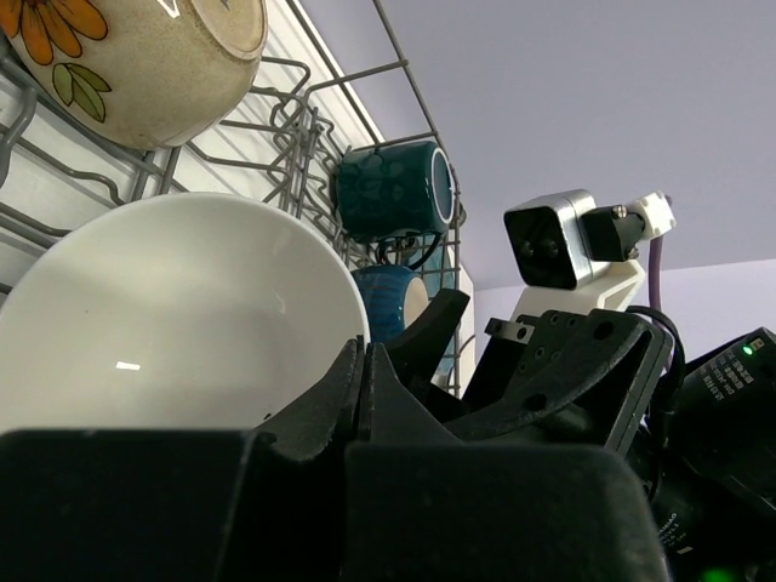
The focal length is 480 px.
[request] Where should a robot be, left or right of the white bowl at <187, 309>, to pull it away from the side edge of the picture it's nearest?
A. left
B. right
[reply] B
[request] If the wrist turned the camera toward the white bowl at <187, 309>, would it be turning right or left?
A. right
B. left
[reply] B
